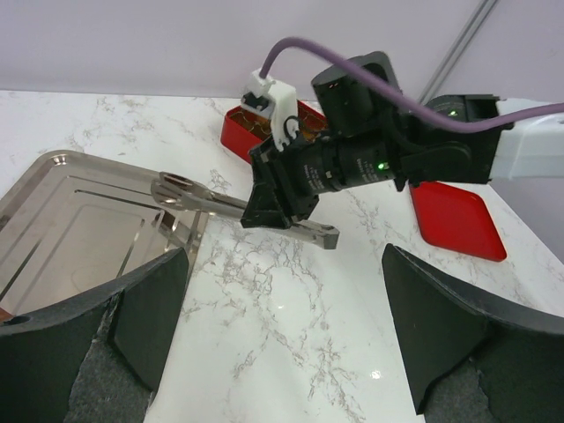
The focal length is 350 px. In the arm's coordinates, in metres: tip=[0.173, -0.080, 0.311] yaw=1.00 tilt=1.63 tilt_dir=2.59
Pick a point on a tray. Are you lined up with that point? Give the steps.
Tray: at (83, 222)
Spot straight below the gripper: (206, 418)
Gap right in the picture ~ -0.202 m
Gap up in the picture ~ 0.222 m
Picture right, in the arm's axes = (cos(yaw), sin(yaw)) = (cos(1.00), sin(1.00)) = (0.540, 0.841)
Picture up, in the arm's axes = (-sin(yaw), cos(yaw)) = (-0.841, 0.540)
Move = gap right * picture right + gap up * picture up = -0.202 * (0.540, 0.841) + 0.222 * (-0.841, 0.540) = (-0.296, -0.050) m
Goal = tip + move = (0.173, -0.080) + (-0.296, -0.050) = (-0.123, -0.130) m
Length of the move = sqrt((-0.296)**2 + (-0.050)**2) = 0.300 m
Lined up (within 0.02 m)? 0.300 >= 0.02, so no
